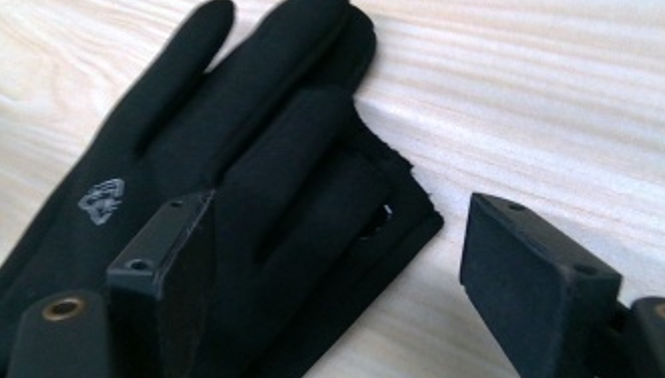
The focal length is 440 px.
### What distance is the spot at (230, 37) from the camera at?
It's roughly 17.9cm from the lens.

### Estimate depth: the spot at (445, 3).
Its depth is about 16.4cm.

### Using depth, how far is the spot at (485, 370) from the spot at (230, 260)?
Best guess: 7.4cm.

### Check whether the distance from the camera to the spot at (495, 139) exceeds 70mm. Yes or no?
yes

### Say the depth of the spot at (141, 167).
Looks like 14.8cm.

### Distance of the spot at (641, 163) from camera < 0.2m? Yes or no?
yes

